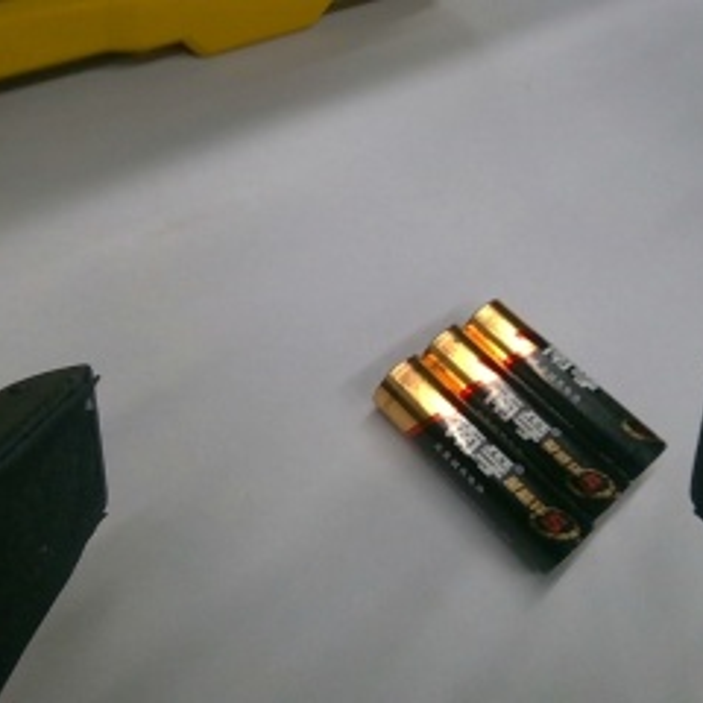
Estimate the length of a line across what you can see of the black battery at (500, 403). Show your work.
Physical size ≈ 4.9 cm
Opposite edges: (432, 343), (611, 503)
Apparent size = √((611 − 432)² + (503 − 343)²) = 240 px
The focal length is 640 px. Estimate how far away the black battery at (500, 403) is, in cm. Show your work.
Distance = focal length × physical size / apparent size = 640 × 4.9 / 240 = 13.1 cm
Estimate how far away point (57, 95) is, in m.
0.187
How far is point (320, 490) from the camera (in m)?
0.126
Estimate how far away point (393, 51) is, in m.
0.236
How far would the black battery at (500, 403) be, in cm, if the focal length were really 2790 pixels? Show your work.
Distance = focal length × physical size / apparent size = 2790 × 4.9 / 240 = 57.0 cm
